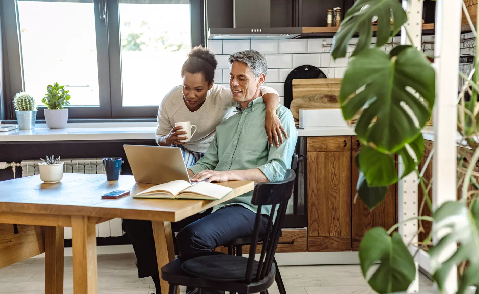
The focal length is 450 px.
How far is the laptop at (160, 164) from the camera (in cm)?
183.5
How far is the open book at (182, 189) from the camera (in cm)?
162.1
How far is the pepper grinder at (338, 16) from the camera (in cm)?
343.8
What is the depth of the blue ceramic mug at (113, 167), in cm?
200.6
